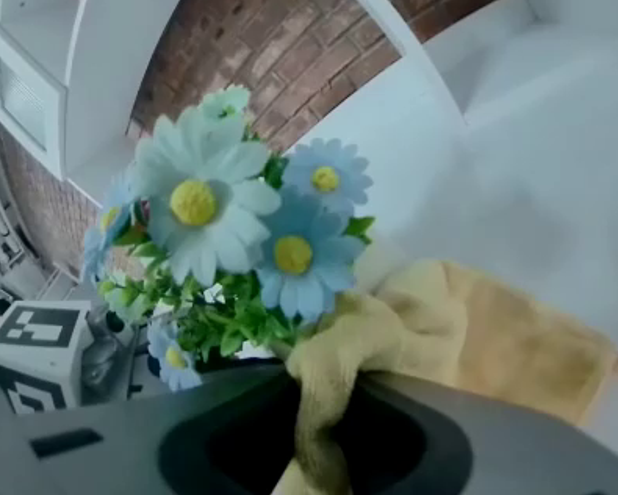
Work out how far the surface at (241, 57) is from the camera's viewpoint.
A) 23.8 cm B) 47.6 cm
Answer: B
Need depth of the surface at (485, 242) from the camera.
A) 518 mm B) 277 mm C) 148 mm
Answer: C
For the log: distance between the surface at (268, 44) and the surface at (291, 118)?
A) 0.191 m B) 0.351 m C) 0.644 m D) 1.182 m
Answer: A
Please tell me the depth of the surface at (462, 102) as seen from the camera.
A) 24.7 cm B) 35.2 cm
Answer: A
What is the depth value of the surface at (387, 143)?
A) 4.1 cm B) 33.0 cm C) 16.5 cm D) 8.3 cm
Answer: B
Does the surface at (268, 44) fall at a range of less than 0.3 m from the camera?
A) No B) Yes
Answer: A
